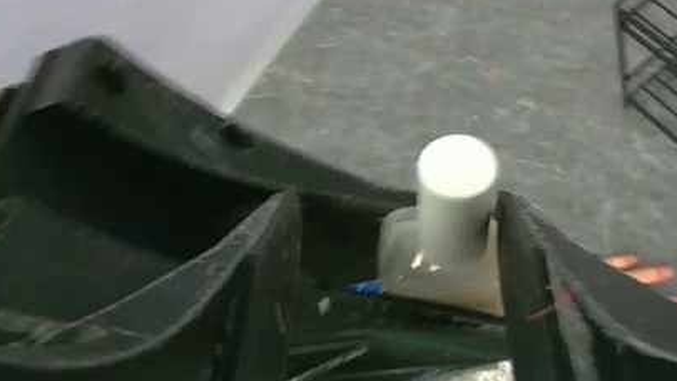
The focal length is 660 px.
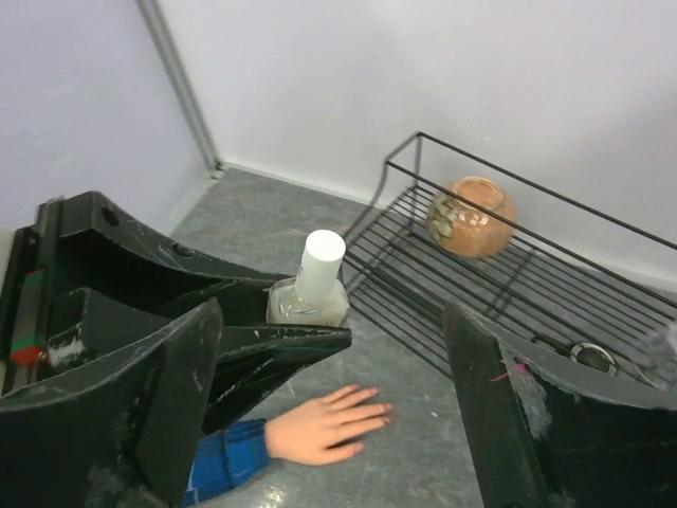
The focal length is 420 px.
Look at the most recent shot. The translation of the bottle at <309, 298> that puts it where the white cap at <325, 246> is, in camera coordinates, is 0.7cm right, 2.2cm up and 1.6cm back.
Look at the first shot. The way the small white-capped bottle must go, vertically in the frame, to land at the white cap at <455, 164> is up.
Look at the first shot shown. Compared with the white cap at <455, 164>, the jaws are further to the left in the image.
